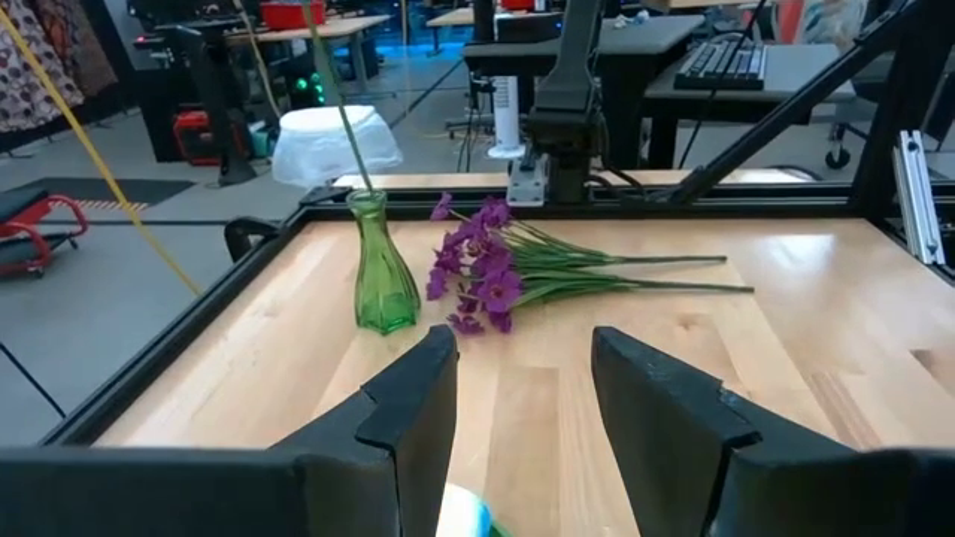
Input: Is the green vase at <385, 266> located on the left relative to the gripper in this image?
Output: yes
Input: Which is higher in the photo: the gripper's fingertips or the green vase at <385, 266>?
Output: the green vase at <385, 266>
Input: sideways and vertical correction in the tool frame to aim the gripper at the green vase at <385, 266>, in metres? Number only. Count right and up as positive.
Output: [-0.099, -0.089]
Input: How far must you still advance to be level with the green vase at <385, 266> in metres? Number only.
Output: 0.320
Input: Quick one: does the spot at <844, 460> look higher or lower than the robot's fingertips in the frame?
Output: lower
